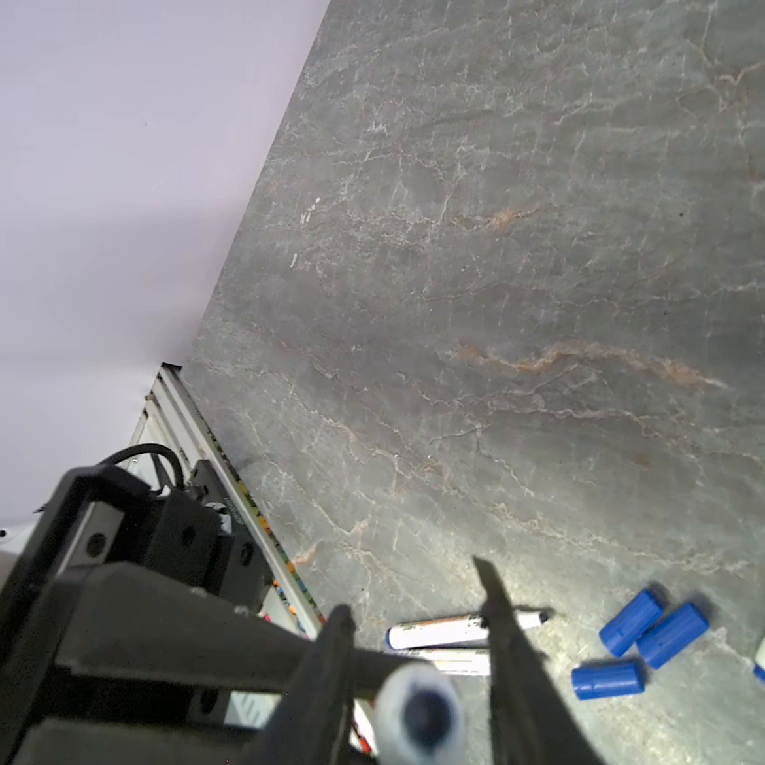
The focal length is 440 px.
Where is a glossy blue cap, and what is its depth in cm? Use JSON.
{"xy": [602, 679], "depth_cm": 22.9}
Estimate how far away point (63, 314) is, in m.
0.569
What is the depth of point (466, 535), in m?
0.305
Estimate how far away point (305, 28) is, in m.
0.576
